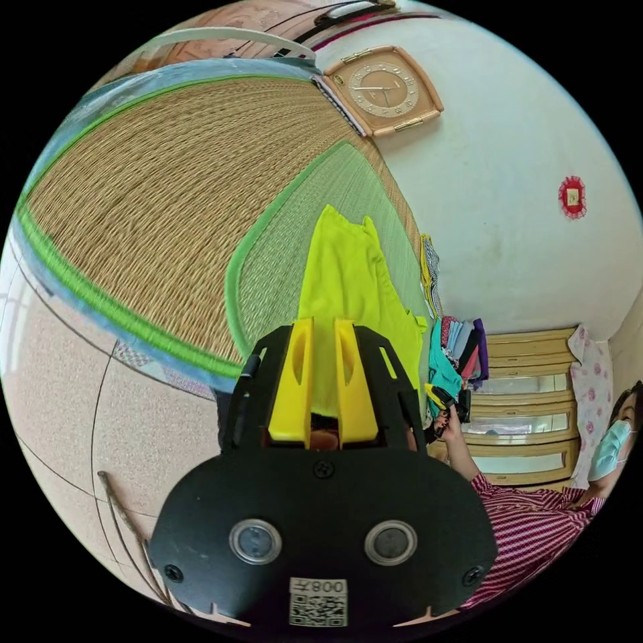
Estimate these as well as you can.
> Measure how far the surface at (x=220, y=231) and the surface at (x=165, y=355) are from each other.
Approx. 5.8 in.
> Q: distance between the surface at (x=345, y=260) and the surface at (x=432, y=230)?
Approx. 43.1 in.
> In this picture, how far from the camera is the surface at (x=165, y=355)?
Approx. 5.7 in.
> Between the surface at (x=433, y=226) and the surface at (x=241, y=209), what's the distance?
Approx. 49.3 in.
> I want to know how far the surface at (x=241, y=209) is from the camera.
Approx. 7.9 in.
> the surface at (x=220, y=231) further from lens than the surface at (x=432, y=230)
No.
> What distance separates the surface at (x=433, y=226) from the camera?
Approx. 39.3 in.
